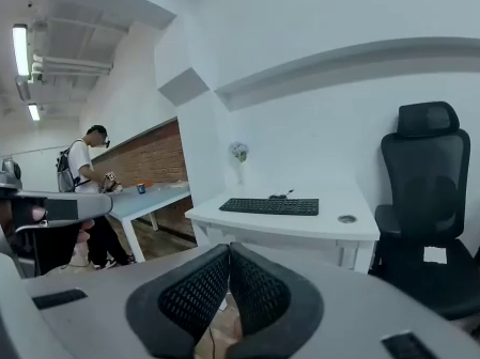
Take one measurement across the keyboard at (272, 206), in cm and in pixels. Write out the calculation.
Actual span ~ 43.1 cm
Endpoints: (221, 206), (318, 207)
Apparent span = sqrt((318 - 221)**2 + (207 - 206)**2) = 97 px
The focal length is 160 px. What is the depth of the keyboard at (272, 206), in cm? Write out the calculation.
Depth = focal length * actual span / apparent span = 160 * 43.1 / 97 = 71.1 cm
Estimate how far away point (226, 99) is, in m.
1.19
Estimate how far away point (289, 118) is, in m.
0.99
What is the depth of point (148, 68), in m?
1.54
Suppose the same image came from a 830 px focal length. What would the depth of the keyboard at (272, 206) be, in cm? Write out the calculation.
Depth = focal length * actual span / apparent span = 830 * 43.1 / 97 = 368.8 cm
